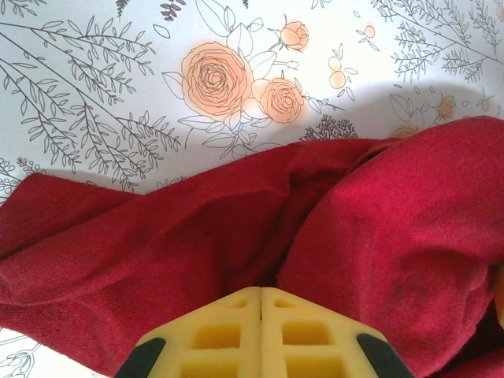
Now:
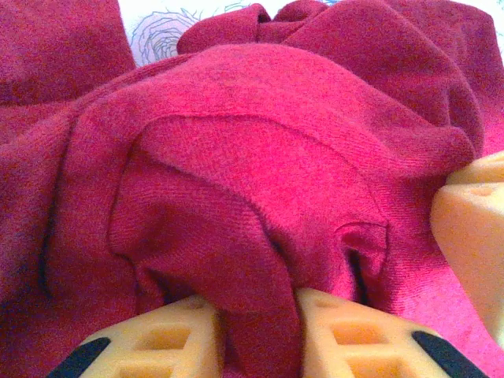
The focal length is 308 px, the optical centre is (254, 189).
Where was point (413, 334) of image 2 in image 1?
on the gripper
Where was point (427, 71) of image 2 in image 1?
out of view
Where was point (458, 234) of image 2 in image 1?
out of view
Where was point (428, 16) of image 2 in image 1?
out of view
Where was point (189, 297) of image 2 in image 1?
on the gripper
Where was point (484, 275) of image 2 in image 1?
out of view
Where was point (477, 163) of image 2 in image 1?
out of view
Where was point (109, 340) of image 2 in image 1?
on the gripper
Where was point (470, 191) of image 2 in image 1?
out of view
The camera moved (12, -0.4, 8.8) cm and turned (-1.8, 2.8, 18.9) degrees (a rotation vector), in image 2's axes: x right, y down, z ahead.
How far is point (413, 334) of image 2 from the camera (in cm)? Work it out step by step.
Match in image 1: it moves with the camera, so can't triangulate
Depth ≈ 6.3 cm
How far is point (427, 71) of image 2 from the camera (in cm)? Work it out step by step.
Match in image 1: out of view, so can't triangulate
Depth ≈ 13.2 cm
